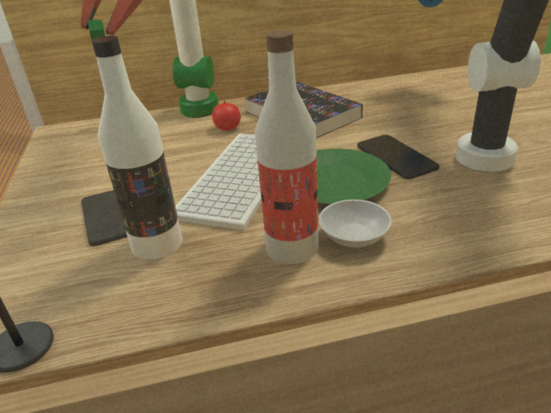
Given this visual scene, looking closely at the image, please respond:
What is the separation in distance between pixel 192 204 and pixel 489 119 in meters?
0.513

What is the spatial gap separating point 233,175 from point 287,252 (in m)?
0.245

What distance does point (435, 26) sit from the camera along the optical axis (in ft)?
4.401

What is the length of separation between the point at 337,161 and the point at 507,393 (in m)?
0.524

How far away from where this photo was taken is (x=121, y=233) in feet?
2.440

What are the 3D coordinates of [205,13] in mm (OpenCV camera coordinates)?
(-173, -475, 1192)

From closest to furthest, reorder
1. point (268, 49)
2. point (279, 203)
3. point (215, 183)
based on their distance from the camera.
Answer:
point (268, 49) → point (279, 203) → point (215, 183)

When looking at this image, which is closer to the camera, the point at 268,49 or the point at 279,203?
the point at 268,49

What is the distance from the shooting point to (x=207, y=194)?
0.807 meters

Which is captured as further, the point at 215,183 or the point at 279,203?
the point at 215,183

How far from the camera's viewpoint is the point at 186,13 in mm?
1014

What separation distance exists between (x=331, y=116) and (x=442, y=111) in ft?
0.868

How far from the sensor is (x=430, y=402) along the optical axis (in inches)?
16.68

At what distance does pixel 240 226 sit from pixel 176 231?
0.320 feet

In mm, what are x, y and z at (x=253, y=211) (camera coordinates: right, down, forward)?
(-35, 7, 767)

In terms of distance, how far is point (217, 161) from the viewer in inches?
35.49

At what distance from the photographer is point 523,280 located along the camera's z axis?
389 millimetres

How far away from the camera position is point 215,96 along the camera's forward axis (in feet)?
3.720

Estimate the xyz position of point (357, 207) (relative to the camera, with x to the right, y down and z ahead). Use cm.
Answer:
(12.5, 0.2, 73.6)

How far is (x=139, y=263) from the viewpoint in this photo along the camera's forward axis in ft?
2.275

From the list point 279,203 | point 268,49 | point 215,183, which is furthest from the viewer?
point 215,183

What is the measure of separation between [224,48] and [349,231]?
28.89 inches
